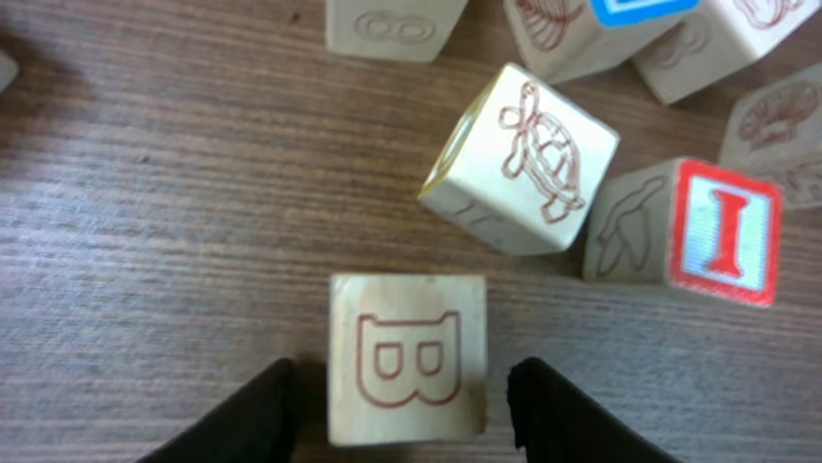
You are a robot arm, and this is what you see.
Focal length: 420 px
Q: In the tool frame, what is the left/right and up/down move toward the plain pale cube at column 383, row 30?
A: It's 0.6 centimeters to the left and 7.2 centimeters up in the gripper's frame.
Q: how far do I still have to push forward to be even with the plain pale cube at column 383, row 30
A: Estimated 4.1 centimeters.
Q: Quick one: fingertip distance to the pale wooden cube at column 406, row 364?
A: roughly 2.0 centimeters
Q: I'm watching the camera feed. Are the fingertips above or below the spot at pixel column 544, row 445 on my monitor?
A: In the image, the fingertips are above the spot at pixel column 544, row 445.
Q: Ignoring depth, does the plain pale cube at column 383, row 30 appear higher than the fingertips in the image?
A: Yes.
